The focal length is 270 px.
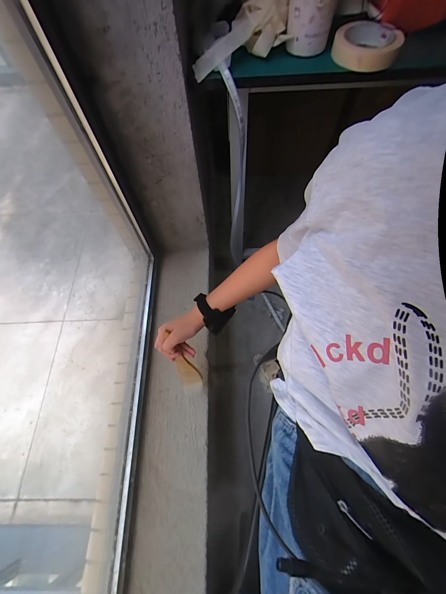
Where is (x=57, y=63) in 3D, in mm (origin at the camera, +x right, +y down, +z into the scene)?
(-231, -326, 377)

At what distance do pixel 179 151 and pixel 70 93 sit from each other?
19.2 cm

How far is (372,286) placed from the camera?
0.204 metres

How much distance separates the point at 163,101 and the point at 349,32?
1.097ft

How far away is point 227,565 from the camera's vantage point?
74.2 centimetres

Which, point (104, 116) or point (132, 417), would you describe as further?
point (132, 417)

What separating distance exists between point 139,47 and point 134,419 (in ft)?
2.188

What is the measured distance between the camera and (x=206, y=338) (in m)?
0.695

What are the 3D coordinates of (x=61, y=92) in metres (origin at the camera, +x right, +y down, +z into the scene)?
(-0.240, -0.304, 0.400)

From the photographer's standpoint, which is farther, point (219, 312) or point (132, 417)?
point (132, 417)

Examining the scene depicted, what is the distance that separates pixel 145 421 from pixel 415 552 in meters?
0.519

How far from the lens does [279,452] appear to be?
1.188ft

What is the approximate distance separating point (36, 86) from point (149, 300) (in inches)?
18.40

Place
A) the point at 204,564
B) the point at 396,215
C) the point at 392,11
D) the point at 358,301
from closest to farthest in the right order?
the point at 396,215, the point at 358,301, the point at 392,11, the point at 204,564

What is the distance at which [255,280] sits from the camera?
0.469 m

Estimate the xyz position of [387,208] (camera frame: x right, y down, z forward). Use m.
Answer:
(0.118, -0.063, 0.194)

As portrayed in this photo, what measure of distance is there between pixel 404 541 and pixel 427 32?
73.3cm

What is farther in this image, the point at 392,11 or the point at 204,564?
the point at 204,564

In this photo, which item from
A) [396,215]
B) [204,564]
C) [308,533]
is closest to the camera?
[396,215]

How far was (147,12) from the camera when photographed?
358 mm

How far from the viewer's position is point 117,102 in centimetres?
45.4

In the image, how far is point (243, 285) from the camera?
18.62 inches

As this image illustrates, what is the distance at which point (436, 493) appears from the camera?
20.9cm
